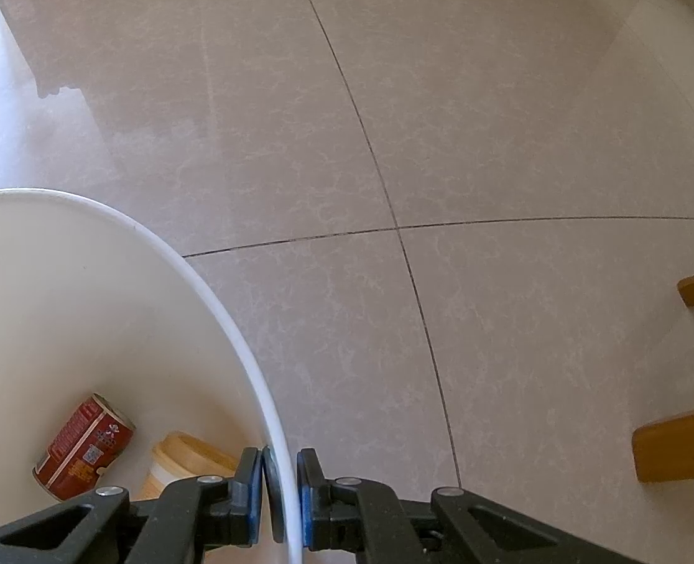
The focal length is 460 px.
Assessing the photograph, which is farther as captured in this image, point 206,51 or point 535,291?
point 206,51

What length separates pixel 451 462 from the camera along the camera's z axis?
344 millimetres

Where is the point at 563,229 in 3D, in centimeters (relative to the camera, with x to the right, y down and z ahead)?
(23.2, -6.3, 45.0)

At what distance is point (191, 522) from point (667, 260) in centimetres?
57.9

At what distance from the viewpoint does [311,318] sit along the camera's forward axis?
1.250 feet

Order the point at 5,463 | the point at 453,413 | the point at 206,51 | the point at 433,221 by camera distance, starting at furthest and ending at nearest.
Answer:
the point at 206,51, the point at 433,221, the point at 453,413, the point at 5,463

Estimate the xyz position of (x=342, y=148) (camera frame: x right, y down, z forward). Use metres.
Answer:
(-0.001, -0.139, 0.461)

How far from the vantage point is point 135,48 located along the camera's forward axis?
51.9cm

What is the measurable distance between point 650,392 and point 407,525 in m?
0.447

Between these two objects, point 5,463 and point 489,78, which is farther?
point 489,78

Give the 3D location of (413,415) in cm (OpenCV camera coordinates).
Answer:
(5.5, 10.6, 35.7)

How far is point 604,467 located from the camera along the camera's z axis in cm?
35.5

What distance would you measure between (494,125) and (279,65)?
0.263m

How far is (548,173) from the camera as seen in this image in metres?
0.481

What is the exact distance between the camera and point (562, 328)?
1.323 feet

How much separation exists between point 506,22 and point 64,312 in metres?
0.739

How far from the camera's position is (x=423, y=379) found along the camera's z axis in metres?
0.370

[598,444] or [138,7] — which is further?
[138,7]

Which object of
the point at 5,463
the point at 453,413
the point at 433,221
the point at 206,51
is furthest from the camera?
the point at 206,51

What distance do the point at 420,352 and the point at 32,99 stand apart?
57.7cm

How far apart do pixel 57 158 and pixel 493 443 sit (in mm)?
538

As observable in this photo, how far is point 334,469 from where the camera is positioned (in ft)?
1.087

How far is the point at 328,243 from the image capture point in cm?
41.1
